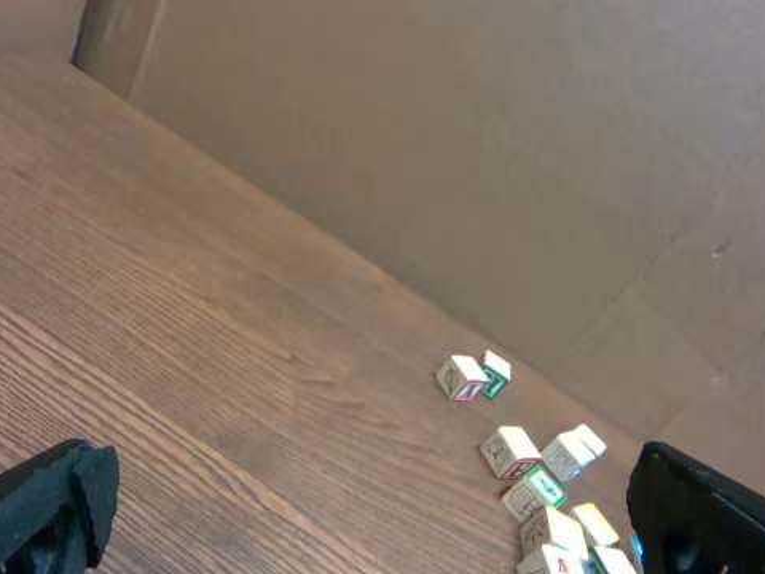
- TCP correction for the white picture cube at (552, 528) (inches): right by 5.3, down by 8.9
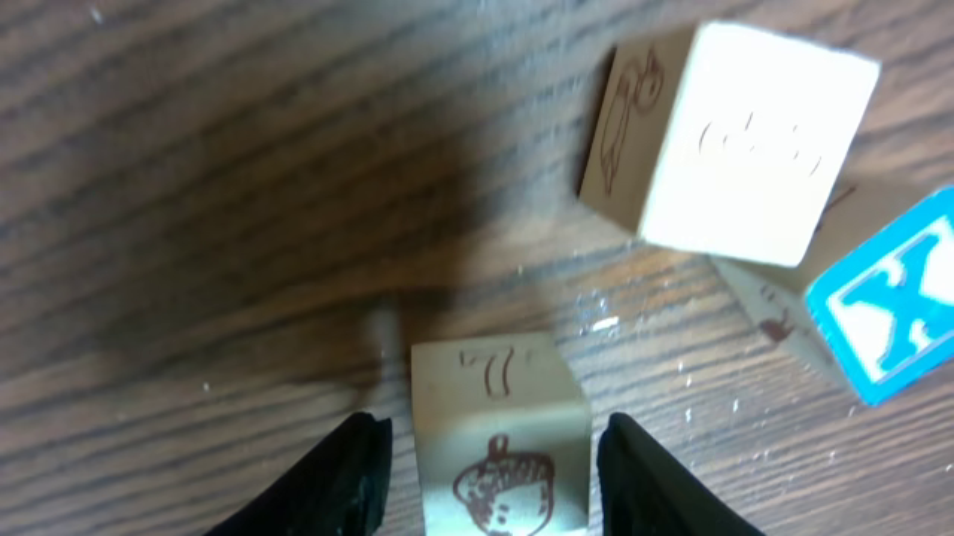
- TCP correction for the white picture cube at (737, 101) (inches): right by 1.4, up by 2.5
